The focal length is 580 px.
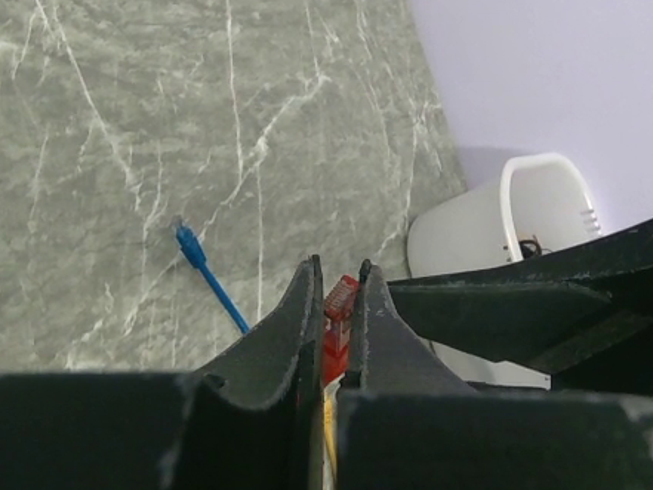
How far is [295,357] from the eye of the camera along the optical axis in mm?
88

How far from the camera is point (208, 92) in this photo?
1.663 feet

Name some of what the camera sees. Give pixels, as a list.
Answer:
- red plug [336, 310]

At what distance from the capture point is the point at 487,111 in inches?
31.58

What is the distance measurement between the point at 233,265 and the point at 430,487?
1.506ft

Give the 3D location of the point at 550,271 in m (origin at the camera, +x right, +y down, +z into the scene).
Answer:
(0.064, 0.008, 0.162)

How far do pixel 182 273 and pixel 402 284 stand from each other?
299mm

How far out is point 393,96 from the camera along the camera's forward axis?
0.724m

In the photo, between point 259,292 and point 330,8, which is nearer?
point 259,292

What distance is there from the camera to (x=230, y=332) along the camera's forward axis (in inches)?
18.31

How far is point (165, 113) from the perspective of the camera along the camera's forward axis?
470mm

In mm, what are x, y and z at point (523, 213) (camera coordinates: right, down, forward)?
(261, -41, 750)

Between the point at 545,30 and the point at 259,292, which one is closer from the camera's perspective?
the point at 259,292

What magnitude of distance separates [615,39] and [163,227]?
586mm

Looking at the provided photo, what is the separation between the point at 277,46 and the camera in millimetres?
589

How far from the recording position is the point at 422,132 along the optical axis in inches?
29.72

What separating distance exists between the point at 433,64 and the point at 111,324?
62.4cm
